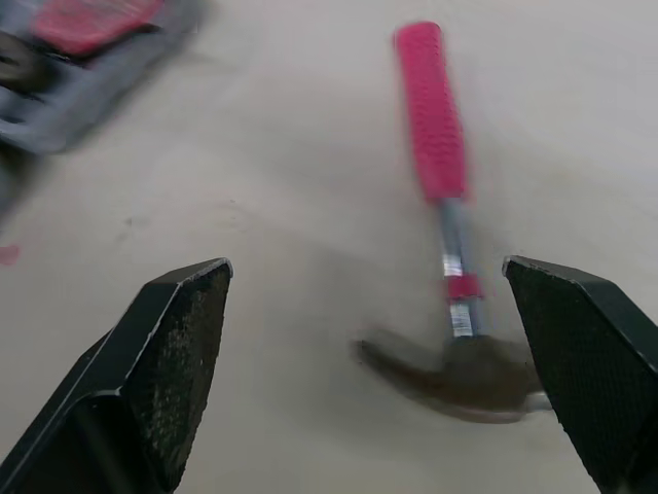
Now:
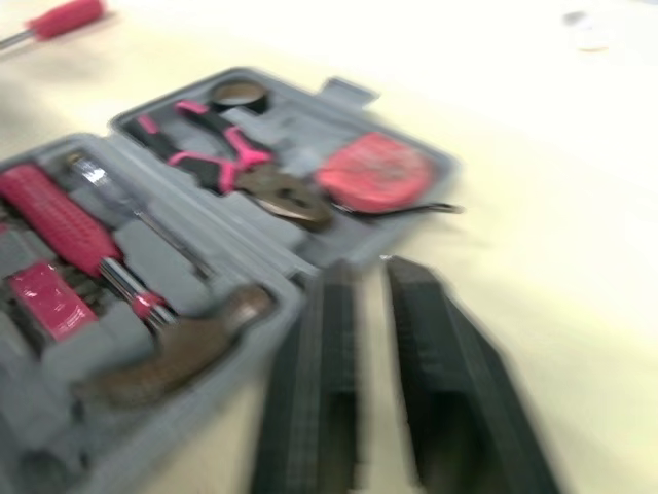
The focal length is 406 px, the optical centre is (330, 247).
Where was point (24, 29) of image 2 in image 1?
out of view
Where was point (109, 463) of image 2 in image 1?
out of view
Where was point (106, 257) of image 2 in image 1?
out of view
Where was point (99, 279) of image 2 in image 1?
out of view
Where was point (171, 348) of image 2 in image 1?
out of view
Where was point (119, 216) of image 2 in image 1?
out of view
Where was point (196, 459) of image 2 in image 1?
out of view
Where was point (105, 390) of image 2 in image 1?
out of view
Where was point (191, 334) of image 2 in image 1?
out of view
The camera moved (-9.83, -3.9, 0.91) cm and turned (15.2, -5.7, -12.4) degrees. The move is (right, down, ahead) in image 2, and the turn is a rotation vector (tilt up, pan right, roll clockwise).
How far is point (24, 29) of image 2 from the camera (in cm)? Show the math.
Match in image 1: out of view, so can't triangulate
Estimated depth ≈ 41.9 cm
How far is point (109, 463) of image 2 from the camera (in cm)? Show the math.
Match in image 1: out of view, so can't triangulate
Estimated depth ≈ 12.4 cm
